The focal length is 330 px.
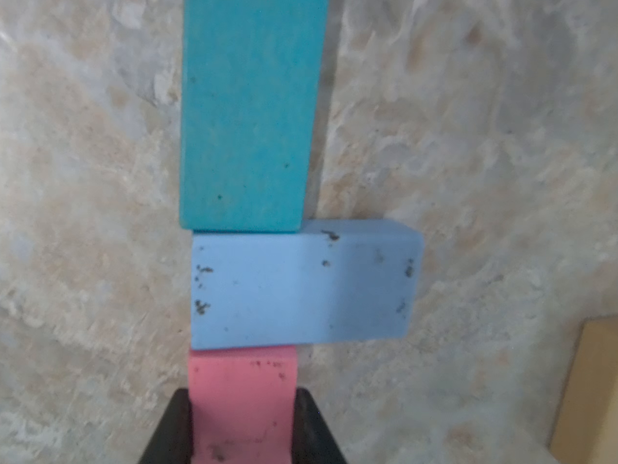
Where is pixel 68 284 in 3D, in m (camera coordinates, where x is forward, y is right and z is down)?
(0.078, -0.065, 0.013)

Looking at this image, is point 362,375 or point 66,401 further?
point 362,375

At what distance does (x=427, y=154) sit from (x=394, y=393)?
79mm

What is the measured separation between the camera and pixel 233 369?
84 mm

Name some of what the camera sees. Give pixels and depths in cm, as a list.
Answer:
- pink block (241, 415): 8.8 cm
- light blue block (305, 283): 8.6 cm
- teal block (249, 81): 6.7 cm

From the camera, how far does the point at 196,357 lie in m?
0.081

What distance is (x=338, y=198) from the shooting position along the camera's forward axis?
98mm

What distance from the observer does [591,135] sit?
121 mm

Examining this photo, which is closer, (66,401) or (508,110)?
(66,401)

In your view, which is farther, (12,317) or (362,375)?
(362,375)

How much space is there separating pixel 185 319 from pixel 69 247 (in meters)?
0.037

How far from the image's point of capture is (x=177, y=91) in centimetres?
7.5

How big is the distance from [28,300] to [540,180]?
156 millimetres

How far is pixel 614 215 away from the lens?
0.136 metres

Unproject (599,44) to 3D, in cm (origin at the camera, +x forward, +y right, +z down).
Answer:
(11.2, 8.2, -5.1)

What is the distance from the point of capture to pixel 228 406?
8.6cm

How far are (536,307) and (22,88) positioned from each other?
0.565 ft

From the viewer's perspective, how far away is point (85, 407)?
89 mm
